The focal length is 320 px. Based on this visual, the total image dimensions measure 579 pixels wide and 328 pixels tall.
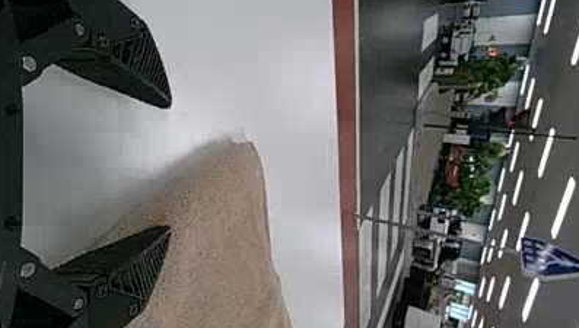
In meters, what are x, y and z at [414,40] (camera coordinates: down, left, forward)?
(-2.114, -2.137, 5.383)

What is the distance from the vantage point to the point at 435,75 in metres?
8.218

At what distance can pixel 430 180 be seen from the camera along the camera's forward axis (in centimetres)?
1040.6

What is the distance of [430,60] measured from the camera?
7.255 metres

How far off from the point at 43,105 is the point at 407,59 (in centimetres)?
554.3

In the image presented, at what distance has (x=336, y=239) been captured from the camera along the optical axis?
0.556 metres

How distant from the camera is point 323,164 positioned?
0.459 m

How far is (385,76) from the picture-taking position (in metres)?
4.078

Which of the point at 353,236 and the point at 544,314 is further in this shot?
the point at 544,314

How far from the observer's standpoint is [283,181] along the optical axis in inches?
14.87

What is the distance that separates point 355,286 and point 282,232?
4.163 meters

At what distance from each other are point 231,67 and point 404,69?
5.241m

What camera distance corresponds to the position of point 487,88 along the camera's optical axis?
806.2 cm

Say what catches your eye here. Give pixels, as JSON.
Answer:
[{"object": "towel", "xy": [219, 248]}]

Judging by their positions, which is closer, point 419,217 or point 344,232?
point 344,232

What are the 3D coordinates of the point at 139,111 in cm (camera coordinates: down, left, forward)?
(-3.9, 11.1, 23.2)

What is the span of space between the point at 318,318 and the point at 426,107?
7490mm

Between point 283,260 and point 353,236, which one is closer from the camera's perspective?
point 283,260
